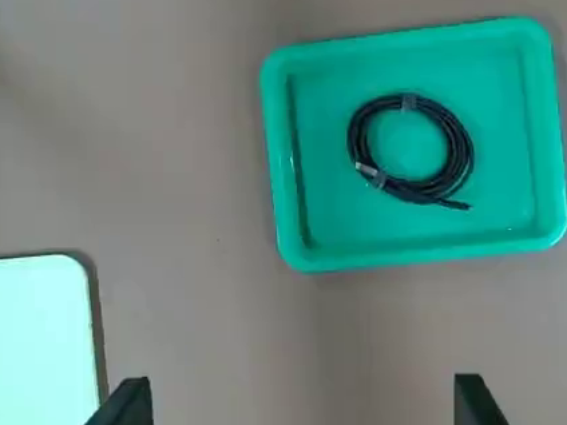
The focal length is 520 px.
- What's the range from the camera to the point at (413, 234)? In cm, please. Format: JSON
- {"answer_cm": 61}
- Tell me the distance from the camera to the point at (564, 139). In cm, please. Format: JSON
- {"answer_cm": 57}
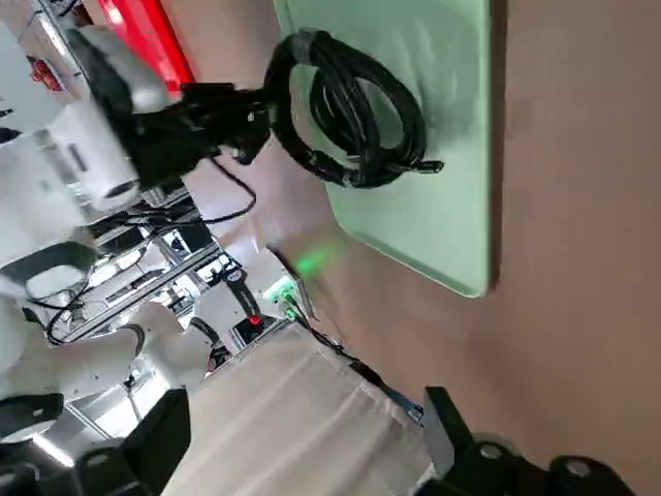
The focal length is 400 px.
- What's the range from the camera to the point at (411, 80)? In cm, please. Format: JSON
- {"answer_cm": 37}
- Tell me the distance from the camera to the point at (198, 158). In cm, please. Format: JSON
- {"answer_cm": 34}
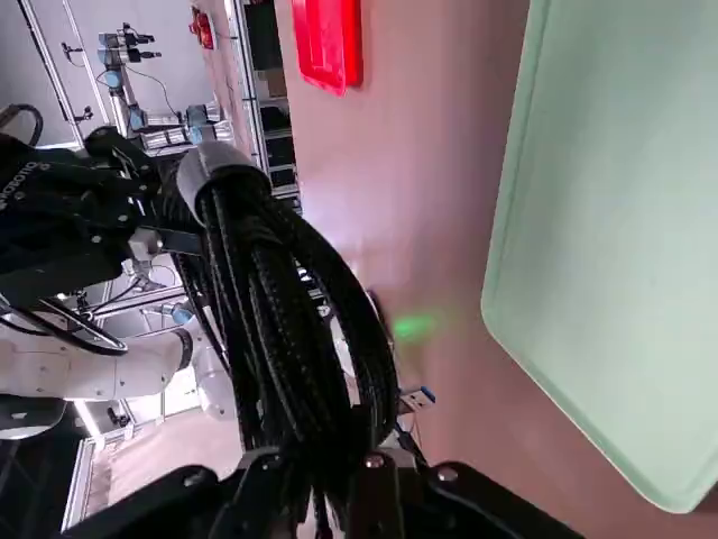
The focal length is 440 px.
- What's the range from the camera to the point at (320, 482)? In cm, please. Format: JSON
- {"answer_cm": 12}
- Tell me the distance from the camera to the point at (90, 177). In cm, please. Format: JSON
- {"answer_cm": 28}
